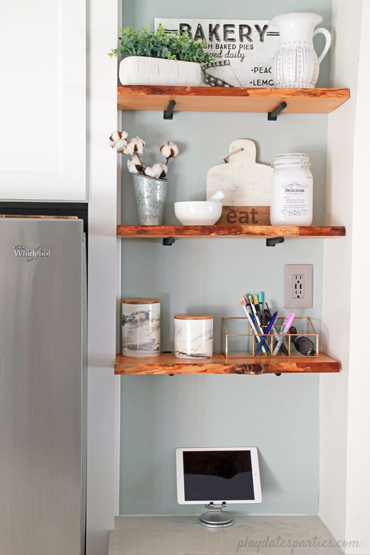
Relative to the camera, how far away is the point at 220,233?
4.58ft

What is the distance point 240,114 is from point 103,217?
1.77 feet

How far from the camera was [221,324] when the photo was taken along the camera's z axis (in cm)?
161

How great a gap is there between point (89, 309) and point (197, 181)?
517 mm

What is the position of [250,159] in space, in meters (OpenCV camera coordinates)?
(0.20, -0.37, 1.59)

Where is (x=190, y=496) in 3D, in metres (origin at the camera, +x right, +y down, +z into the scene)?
(0.02, 0.66, 1.53)

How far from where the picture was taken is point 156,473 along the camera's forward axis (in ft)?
5.22

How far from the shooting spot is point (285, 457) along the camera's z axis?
5.30ft

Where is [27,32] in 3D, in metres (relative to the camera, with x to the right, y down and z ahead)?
(-0.44, -0.68, 1.42)

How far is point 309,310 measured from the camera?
1.62 metres

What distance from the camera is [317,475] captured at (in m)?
1.62

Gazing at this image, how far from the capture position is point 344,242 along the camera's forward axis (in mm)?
1465

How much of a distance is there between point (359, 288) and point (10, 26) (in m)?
1.21

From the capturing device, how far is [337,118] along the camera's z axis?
1.54 metres

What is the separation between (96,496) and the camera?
151 centimetres

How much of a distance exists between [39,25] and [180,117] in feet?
1.55

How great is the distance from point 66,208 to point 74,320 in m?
0.47

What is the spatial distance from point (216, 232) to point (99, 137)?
45cm
